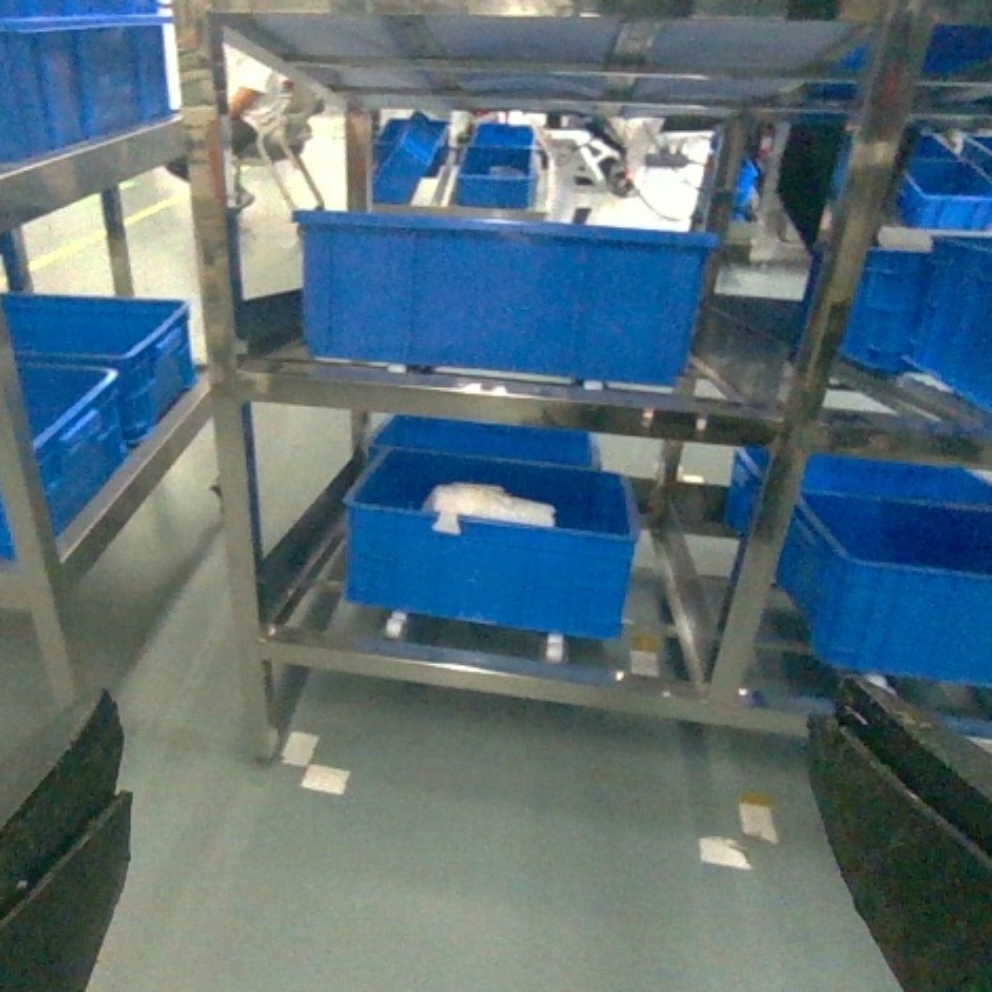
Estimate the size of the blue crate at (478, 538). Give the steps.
True size ≈ 40.9 cm
Edges: (347, 521), (631, 559)
Size in the image = √((631 - 347)² + (559 - 521)²) = 287 px
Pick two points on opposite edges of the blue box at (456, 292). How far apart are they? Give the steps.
True size ≈ 45.6 cm
Edges: (305, 281), (696, 310)
Size in the image = √((696 - 305)² + (310 - 281)²) = 392 px
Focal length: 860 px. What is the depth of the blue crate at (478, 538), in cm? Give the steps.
Distance = focal length × true size / size in the image = 860 × 40.9 / 287 = 122.6 cm
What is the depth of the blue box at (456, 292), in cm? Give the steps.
Distance = focal length × true size / size in the image = 860 × 45.6 / 392 = 100.0 cm
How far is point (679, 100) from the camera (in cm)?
121.2
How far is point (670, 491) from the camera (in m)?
1.765
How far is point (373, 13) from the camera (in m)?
0.822
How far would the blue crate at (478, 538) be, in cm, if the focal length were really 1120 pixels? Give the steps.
Distance = focal length × true size / size in the image = 1120 × 40.9 / 287 = 159.6 cm
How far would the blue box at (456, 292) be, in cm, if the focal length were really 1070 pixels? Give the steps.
Distance = focal length × true size / size in the image = 1070 × 45.6 / 392 = 124.5 cm
